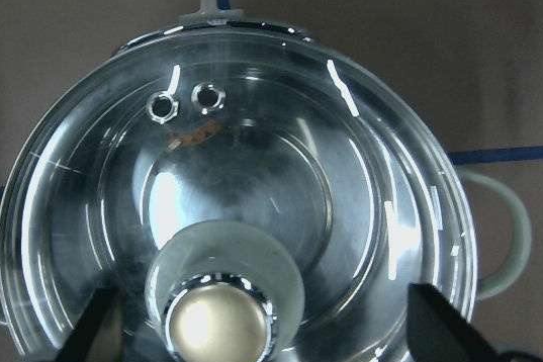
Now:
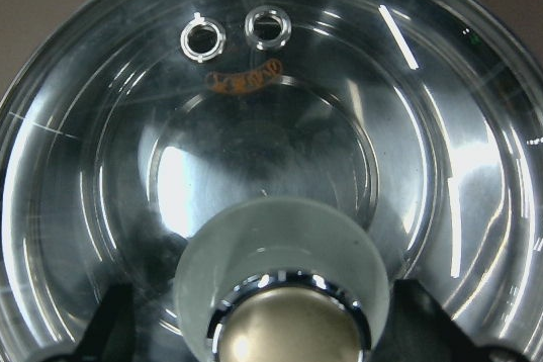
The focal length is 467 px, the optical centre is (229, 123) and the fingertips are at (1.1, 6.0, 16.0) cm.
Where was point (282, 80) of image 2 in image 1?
[245, 123]
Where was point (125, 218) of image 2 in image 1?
[122, 236]
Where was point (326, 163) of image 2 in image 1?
[287, 191]
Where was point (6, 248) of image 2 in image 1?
[25, 264]
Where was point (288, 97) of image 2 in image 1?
[253, 138]
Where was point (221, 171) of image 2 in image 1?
[201, 199]
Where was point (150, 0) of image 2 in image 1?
[129, 74]
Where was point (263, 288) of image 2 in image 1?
[204, 284]
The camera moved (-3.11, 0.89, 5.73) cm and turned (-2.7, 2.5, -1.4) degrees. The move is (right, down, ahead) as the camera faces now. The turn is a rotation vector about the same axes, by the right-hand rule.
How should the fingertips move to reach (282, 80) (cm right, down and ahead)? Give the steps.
Match in image 1: (245, 123)
Lens distortion: small
With the camera's turn undone = (245, 123) rotated by (2.7, -2.5, 1.4) degrees = (225, 101)
Disparity in x = 225 - 282 = -57 px
Pixels from centre = 225 - 229 = -4 px
Depth = (focal length × move right - pixels from centre × move ahead) / disparity = (467 × (-3.11) - (-4) × 5.73) / (-57) = (-1452.37 - (-22.92)) / (-57) = -1429.45 / (-57) = 25.1 cm
Right of the camera = (x - centre x) × depth / focal length = (282 - 229) × 25.1 / 467 = 2.8 cm
Down from the camera = (y - centre y) × depth / focal length = (80 - 123) × 25.1 / 467 = -2.3 cm
From the fingertips = (right, down, depth) - fingertips = (2.8, -2.3, 25.1) - (1.1, 6.0, 16.0) = (1.7, -8.3, 9.1) cm
Would closing now pinch that exact spot? no
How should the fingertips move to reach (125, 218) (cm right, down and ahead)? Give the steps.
Match in image 1: (122, 236)
Lens distortion: small
With the camera's turn undone = (122, 236) rotated by (2.7, -2.5, 1.4) degrees = (99, 211)
Disparity in x = 99 - 125 = -26 px
Pixels from centre = 99 - 229 = -130 px
Depth = (focal length × move right - pixels from centre × move ahead) / disparity = (467 × (-3.11) - (-130) × 5.73) / (-26) = (-1452.37 - (-744.9)) / (-26) = -707.47 / (-26) = 27.2 cm
Right of the camera = (x - centre x) × depth / focal length = (125 - 229) × 27.2 / 467 = -6.1 cm
Down from the camera = (y - centre y) × depth / focal length = (218 - 123) × 27.2 / 467 = 5.5 cm
From the fingertips = (right, down, depth) - fingertips = (-6.1, 5.5, 27.2) - (1.1, 6.0, 16.0) = (-7.2, -0.5, 11.2) cm
Would closing now pinch that exact spot? no
